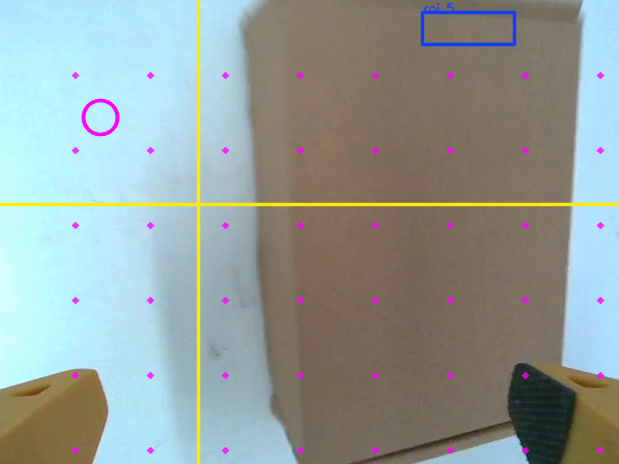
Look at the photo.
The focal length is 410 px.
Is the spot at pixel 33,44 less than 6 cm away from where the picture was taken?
No.
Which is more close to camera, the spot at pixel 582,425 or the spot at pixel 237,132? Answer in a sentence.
Comparing the spot at pixel 582,425 and the spot at pixel 237,132, the smaller distance from the camera belongs to the spot at pixel 582,425.
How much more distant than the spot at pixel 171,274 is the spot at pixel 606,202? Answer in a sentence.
How much farther the spot at pixel 606,202 is than the spot at pixel 171,274 from the camera: 5.2 cm.
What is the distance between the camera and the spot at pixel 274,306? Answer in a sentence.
The depth of the spot at pixel 274,306 is 13.9 cm.
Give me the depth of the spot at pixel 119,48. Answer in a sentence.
Looking through the camera, the spot at pixel 119,48 is about 12.8 cm away.
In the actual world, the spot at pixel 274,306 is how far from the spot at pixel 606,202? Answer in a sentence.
distance from the spot at pixel 274,306 to the spot at pixel 606,202 is roughly 17.1 cm
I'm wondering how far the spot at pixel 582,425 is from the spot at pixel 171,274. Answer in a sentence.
The spot at pixel 582,425 lies at a distance from the spot at pixel 171,274 of about 12.2 cm.
